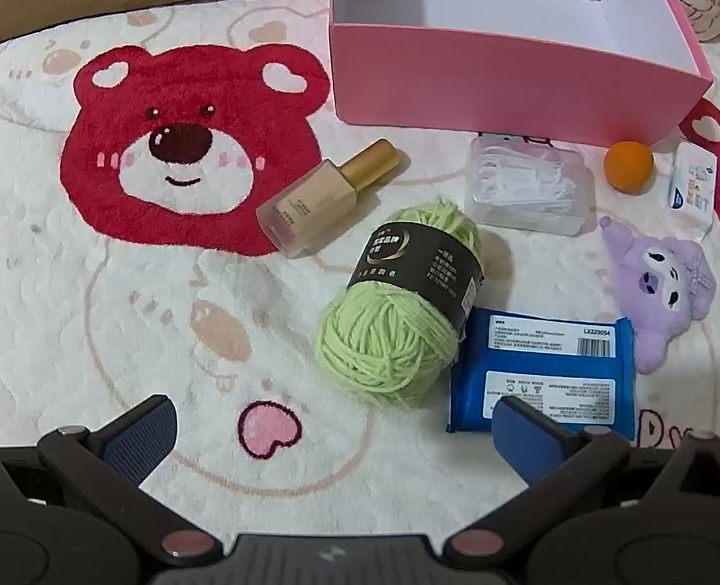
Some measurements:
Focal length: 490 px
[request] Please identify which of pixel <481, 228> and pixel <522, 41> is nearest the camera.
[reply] Should be pixel <522, 41>.
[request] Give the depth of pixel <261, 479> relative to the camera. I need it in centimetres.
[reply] Somewhere near 28.1 centimeters.
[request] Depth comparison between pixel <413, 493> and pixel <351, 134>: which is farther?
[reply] It would be pixel <351, 134>.
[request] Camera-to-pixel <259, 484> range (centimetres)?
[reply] 28.0 centimeters, roughly.
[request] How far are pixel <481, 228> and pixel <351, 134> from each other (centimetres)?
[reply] The distance is about 12.6 centimeters.
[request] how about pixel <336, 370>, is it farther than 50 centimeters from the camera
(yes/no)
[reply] no
